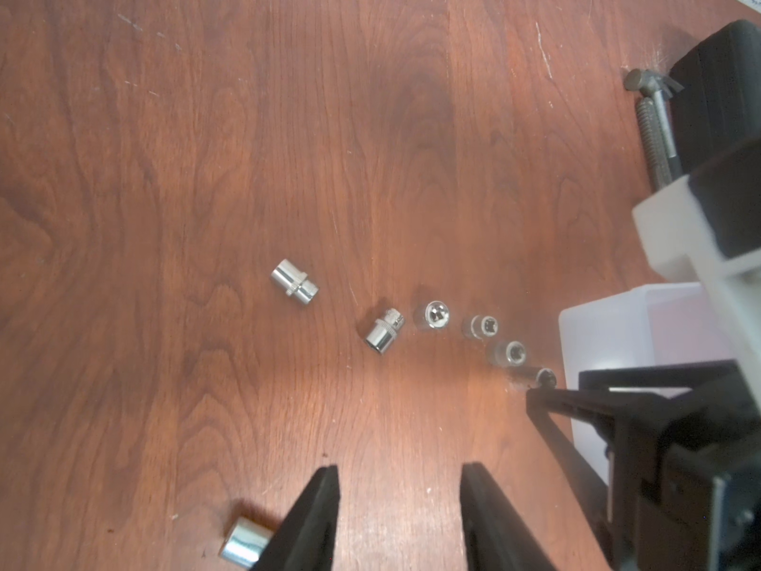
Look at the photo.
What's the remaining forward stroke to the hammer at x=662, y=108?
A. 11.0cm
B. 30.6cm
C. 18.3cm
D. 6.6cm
B
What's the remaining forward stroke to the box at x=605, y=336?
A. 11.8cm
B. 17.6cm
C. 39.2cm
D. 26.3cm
A
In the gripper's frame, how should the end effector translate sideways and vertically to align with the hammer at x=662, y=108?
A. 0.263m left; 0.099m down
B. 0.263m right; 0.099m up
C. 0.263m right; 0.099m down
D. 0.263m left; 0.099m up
B
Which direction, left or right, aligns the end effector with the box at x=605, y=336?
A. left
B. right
B
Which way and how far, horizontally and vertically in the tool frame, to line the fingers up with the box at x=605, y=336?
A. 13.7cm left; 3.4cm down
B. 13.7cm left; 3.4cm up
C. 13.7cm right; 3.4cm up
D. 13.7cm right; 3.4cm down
D
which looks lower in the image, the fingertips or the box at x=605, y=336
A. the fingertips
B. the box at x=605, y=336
A
